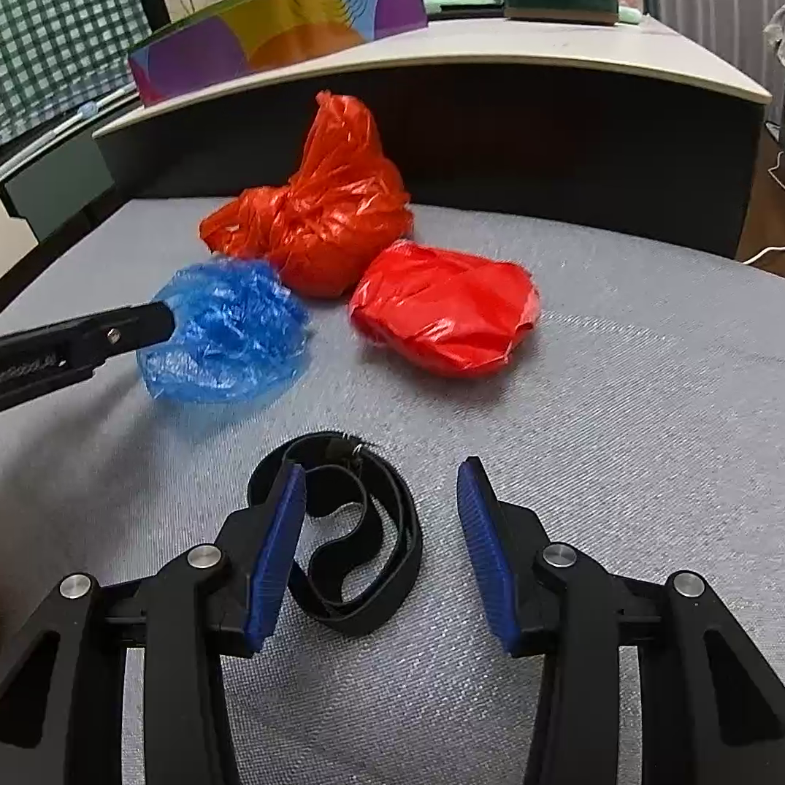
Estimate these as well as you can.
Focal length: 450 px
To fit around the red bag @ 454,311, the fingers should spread 7.0 cm.
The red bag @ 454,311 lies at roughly 16.1 cm from the camera.
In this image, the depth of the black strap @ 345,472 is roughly 13.0 cm.
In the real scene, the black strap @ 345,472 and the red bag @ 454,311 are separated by 7.1 cm, point to point.
